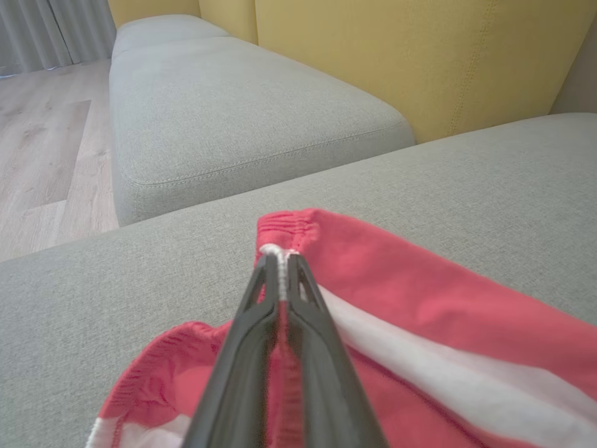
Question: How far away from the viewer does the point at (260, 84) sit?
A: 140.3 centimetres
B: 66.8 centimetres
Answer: B

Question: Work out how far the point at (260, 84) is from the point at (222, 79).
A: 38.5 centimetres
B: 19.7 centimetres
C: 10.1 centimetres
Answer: C

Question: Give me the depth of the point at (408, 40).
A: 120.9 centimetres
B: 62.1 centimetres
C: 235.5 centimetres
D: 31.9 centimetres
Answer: B

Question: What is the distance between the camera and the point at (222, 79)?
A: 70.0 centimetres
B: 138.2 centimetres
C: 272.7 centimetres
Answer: A

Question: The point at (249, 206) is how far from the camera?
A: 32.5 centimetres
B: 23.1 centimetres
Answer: A

